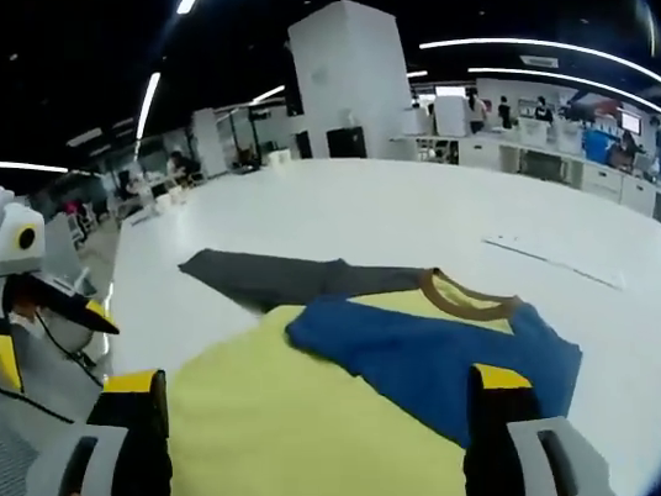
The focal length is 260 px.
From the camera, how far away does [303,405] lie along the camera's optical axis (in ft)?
0.640

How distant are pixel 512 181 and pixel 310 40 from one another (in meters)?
3.177

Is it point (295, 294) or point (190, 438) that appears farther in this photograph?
point (295, 294)

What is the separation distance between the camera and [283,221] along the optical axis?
619 mm

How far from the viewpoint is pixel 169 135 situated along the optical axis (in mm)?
4960

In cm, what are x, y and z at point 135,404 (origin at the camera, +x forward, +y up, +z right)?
(5.8, -5.2, -6.5)

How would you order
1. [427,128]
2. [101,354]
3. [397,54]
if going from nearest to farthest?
[101,354], [427,128], [397,54]

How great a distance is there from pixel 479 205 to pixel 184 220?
2.989 ft

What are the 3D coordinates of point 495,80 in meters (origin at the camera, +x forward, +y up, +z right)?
(4.857, 4.481, 4.448)

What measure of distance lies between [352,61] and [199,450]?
10.488 ft

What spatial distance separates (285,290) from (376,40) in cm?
339.3

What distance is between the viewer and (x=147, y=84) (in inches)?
119.51

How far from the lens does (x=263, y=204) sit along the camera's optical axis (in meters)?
0.798

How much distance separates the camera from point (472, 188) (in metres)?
0.657

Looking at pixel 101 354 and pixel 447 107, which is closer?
pixel 101 354

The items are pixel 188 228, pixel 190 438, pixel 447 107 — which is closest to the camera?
pixel 190 438

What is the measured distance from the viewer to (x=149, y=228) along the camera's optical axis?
2.772ft

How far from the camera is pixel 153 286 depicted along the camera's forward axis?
427 mm

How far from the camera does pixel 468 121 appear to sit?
6.672 feet

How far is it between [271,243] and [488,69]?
7.505 metres

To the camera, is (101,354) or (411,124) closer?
(101,354)

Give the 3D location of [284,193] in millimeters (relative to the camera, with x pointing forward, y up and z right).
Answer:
(879, 190, -158)

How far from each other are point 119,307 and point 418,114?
8.719ft
